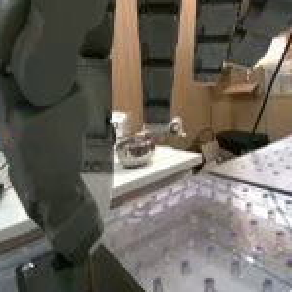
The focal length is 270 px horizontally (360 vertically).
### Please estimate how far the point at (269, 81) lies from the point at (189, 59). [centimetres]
~94 centimetres.

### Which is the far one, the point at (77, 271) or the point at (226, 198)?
The point at (226, 198).

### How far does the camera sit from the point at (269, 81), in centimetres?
~279 centimetres.

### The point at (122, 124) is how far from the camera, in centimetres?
~111 centimetres.

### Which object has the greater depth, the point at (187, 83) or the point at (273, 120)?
The point at (187, 83).

